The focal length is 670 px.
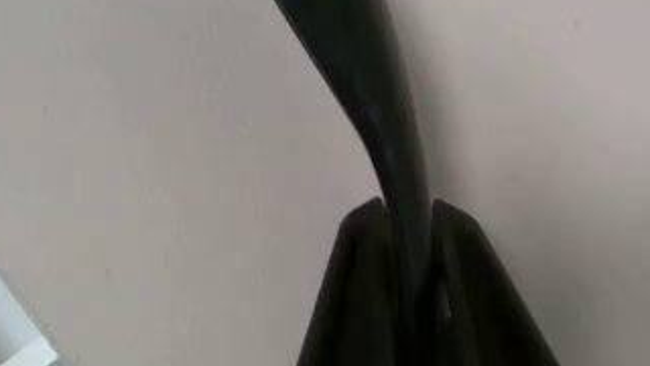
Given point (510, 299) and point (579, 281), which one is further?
point (579, 281)

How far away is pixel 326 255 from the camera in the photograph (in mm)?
136

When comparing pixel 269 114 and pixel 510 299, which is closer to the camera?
pixel 510 299

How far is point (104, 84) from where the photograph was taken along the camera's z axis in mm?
140

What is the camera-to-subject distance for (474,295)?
0.096 meters

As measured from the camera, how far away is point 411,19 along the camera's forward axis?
14.4cm

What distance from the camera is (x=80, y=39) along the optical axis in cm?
14.1

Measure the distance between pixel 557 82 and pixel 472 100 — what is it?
19 mm

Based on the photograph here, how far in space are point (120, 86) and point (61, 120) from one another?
1.4 centimetres

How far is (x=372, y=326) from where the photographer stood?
0.302 feet

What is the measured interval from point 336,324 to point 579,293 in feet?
0.223

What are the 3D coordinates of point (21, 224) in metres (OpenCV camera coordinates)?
(-0.061, 0.009, 0.135)

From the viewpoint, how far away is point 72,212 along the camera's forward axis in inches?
5.35

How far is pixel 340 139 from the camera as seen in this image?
0.139 m

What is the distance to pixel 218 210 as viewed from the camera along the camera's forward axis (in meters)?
0.137

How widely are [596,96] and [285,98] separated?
0.067m

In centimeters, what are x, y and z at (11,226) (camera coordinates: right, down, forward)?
(-6.3, 0.9, 13.5)

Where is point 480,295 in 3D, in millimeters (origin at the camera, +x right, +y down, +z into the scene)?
(23, 17, 96)

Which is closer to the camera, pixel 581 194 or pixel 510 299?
pixel 510 299

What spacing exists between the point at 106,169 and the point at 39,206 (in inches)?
0.59

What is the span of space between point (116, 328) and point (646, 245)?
11.2 cm
